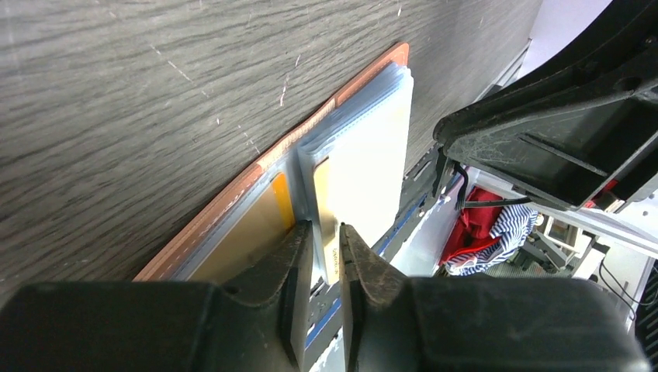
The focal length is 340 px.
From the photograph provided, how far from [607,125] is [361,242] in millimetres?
144

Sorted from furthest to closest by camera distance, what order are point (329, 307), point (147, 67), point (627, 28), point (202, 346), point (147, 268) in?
point (329, 307) → point (627, 28) → point (147, 268) → point (147, 67) → point (202, 346)

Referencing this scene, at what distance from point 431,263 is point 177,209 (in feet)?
2.25

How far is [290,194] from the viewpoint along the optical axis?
0.13 meters

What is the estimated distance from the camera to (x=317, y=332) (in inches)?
9.26

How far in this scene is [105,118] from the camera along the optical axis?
0.07 metres

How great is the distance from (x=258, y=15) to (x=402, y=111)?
89 millimetres

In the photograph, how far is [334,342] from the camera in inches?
11.05

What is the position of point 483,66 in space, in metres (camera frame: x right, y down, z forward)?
(0.160, -0.126, 0.343)

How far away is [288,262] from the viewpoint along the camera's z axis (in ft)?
0.32

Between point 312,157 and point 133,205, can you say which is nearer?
point 133,205

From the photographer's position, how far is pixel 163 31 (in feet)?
0.22

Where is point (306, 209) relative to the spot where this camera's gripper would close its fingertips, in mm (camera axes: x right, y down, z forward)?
(-7, -9, -9)

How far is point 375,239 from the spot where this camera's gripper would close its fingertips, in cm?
6.4

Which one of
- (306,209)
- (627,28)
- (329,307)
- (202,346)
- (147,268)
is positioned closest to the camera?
(202,346)

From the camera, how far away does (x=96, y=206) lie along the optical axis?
0.235 feet

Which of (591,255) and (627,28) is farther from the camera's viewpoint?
(591,255)

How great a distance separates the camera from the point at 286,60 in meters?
0.10

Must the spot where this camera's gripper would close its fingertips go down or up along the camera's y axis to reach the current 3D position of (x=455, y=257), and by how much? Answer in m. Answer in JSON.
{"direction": "down", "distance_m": 0.145}

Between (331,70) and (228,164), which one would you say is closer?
(228,164)

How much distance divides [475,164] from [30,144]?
0.570 ft

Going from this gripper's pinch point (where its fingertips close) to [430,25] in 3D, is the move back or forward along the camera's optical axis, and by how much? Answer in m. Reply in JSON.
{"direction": "forward", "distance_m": 0.034}

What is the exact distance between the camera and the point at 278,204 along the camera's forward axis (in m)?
0.12

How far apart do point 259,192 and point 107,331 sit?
8.2 cm

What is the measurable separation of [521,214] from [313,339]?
674 mm

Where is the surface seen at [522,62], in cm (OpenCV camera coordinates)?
(34.8, -22.6, 59.6)

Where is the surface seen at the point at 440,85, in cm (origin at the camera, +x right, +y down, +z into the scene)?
(8.2, -7.6, 24.5)
